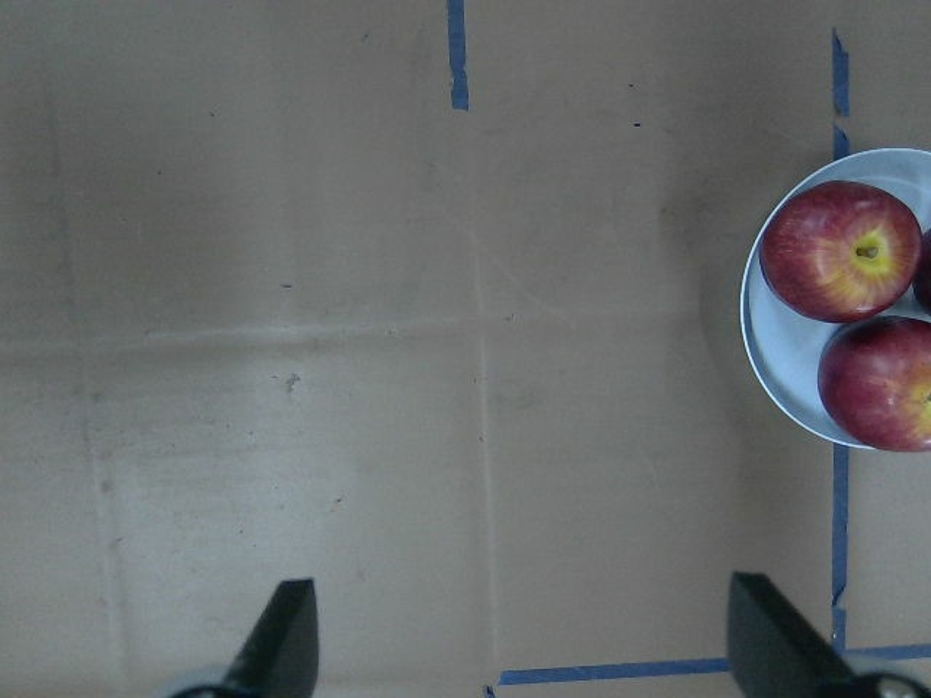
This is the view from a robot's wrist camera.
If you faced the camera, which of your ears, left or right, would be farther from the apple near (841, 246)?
right
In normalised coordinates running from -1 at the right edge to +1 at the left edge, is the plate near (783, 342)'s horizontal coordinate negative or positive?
negative
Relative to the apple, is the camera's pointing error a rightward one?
no
